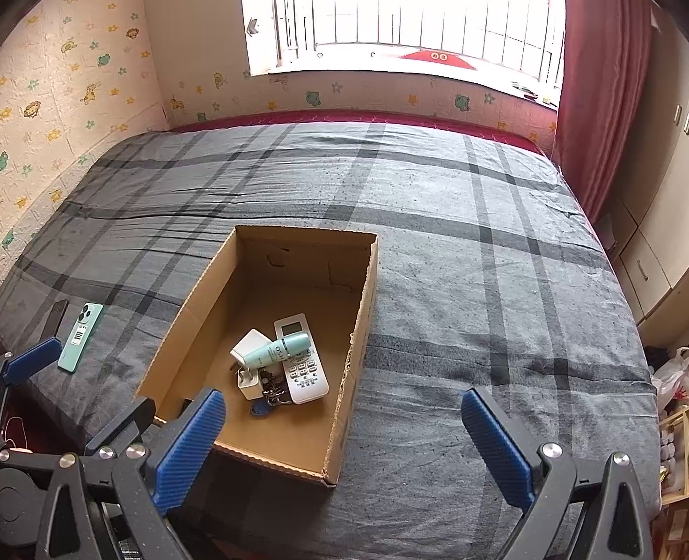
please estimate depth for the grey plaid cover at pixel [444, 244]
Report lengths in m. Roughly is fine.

0.52

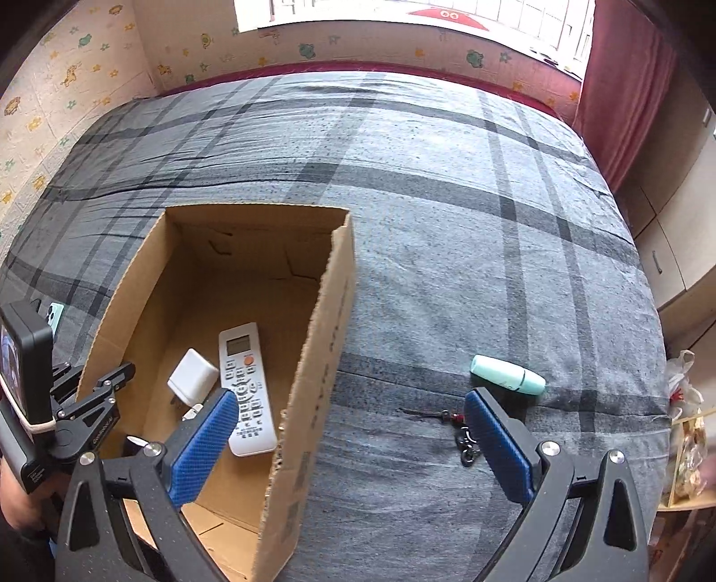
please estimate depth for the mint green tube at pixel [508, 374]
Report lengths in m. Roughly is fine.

0.24

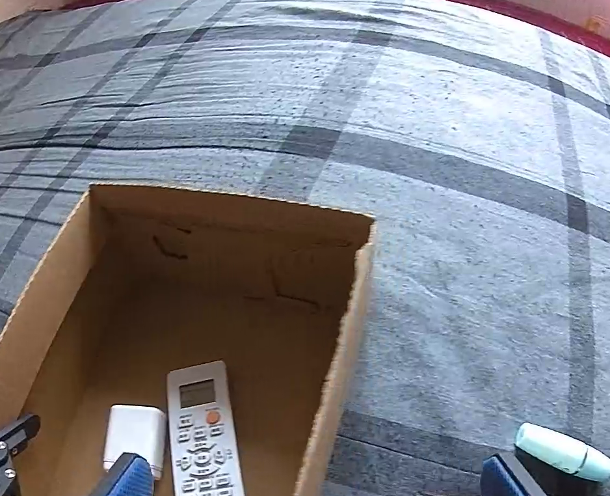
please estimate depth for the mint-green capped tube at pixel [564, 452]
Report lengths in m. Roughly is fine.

0.22

